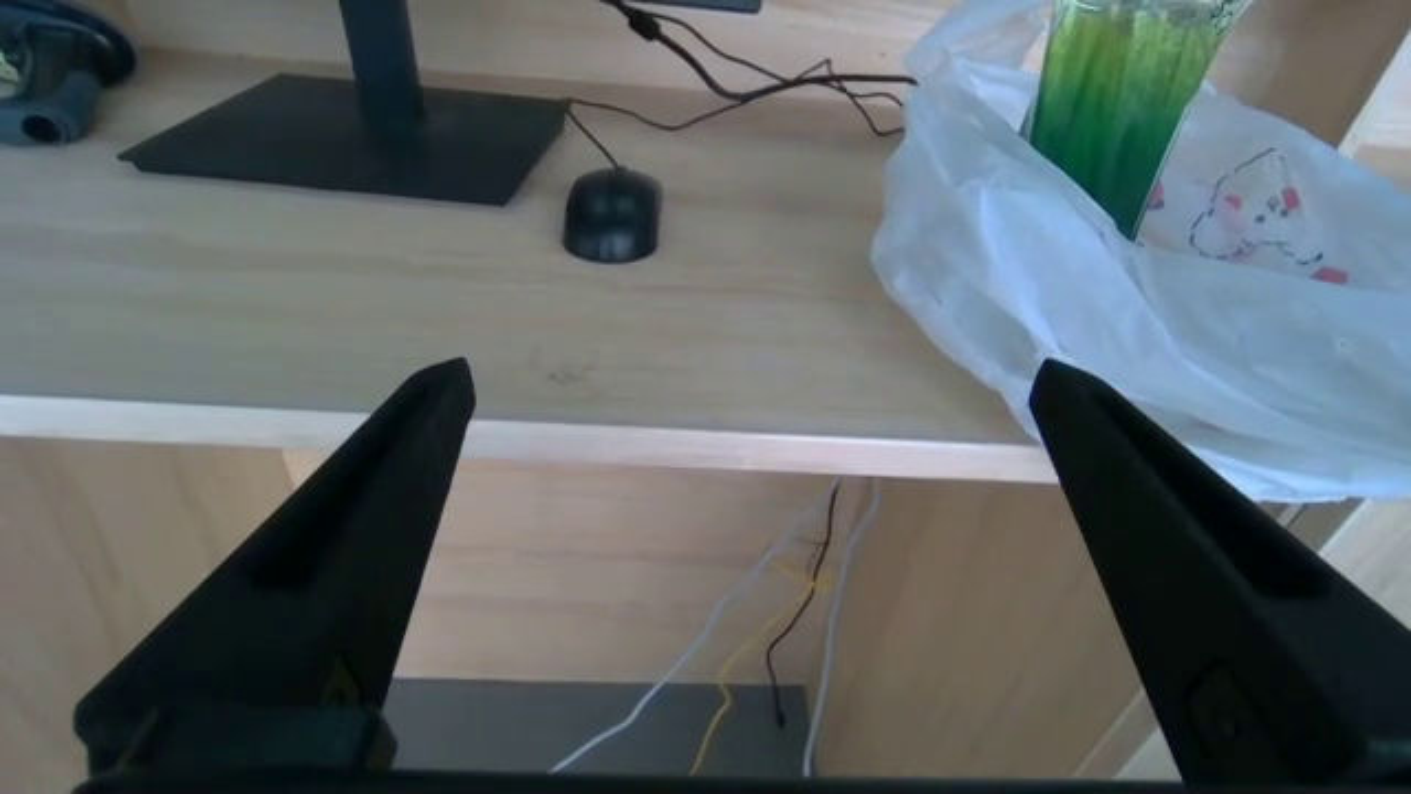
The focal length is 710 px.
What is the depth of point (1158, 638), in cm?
9.3
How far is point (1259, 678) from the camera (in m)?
0.075
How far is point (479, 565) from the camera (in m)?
0.977
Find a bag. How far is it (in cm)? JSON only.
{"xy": [1147, 287], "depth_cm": 24.1}
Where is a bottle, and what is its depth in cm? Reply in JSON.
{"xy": [1125, 89], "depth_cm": 27.4}
